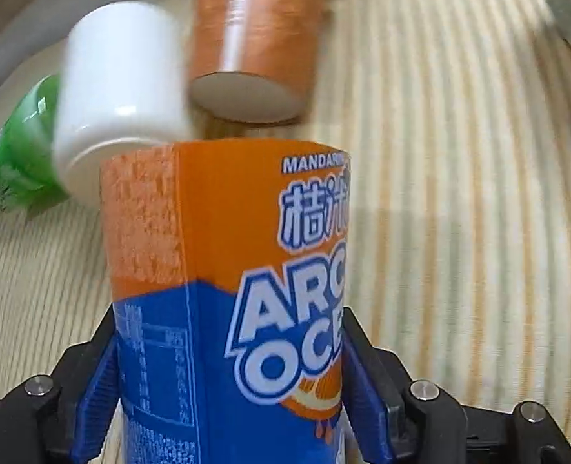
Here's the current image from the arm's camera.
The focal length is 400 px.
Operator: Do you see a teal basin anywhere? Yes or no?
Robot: No
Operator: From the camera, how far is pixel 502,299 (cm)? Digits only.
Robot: 13
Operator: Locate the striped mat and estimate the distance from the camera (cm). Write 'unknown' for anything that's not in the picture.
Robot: 482,274, 14 centimeters
